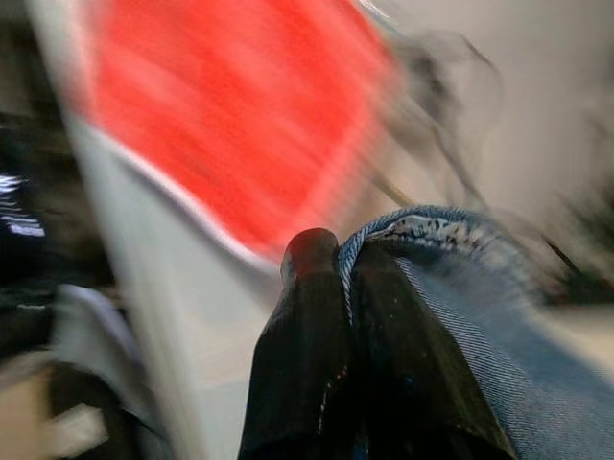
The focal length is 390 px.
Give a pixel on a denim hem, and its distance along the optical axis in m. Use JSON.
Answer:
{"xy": [432, 241], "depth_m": 0.101}

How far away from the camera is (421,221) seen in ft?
0.319

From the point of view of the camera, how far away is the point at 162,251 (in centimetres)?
28.4

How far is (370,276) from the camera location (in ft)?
0.232

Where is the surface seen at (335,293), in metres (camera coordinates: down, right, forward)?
(0.012, 0.005, 0.068)

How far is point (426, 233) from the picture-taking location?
9.9 centimetres

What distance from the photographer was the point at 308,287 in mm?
69

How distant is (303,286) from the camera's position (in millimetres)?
69

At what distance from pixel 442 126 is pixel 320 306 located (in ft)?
1.374

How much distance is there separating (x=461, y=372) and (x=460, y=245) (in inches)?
2.06

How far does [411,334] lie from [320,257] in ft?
0.085

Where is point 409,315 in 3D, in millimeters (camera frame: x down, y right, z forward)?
(15, 16, 63)

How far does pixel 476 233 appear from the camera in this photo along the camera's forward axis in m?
0.105

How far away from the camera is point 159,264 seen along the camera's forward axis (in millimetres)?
286

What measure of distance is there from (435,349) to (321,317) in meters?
0.018
